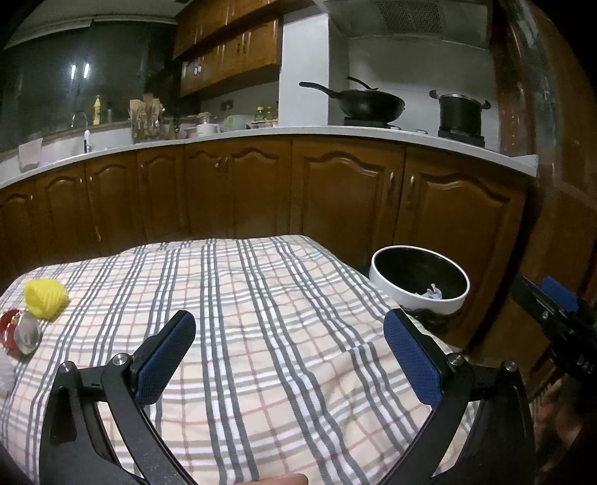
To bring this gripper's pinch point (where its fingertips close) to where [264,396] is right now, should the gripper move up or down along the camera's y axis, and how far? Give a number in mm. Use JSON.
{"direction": "down", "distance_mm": 108}

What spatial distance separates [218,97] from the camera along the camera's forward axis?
1.776 m

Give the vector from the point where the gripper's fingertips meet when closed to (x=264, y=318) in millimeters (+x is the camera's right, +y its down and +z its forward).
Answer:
(-30, 63, 168)

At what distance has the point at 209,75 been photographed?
1382 mm

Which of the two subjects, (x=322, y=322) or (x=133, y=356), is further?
(x=322, y=322)

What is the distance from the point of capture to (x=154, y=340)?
7.5cm

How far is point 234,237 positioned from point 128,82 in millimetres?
1750

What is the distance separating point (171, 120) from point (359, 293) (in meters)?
1.932

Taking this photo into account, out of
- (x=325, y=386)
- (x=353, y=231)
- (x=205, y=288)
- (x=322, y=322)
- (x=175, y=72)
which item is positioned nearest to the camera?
(x=325, y=386)

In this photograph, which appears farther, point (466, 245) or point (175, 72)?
point (175, 72)

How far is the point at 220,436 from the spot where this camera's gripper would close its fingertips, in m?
0.141

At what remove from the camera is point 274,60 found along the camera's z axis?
104.1 cm

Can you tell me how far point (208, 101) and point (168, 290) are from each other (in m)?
2.227

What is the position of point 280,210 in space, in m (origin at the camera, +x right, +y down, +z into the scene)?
(-0.031, -0.160, 1.032)

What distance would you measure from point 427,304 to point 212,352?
301mm

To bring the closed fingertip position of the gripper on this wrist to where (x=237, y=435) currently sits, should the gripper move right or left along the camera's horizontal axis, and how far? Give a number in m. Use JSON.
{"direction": "left", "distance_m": 0.043}

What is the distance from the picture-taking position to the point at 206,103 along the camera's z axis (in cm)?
188.9

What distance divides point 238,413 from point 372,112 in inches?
41.61

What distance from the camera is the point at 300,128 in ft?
2.651

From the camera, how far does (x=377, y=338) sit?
24.8 centimetres

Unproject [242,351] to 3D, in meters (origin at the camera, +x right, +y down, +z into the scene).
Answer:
(-0.052, 0.121, 0.243)

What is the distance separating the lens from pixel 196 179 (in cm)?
136.0

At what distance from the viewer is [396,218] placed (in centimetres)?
72.6

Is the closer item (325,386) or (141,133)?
(325,386)

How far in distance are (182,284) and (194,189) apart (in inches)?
48.19

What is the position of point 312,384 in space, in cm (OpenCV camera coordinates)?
(2.4, 13.1, 19.0)

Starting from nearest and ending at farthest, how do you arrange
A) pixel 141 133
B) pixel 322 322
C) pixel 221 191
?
pixel 322 322 < pixel 221 191 < pixel 141 133
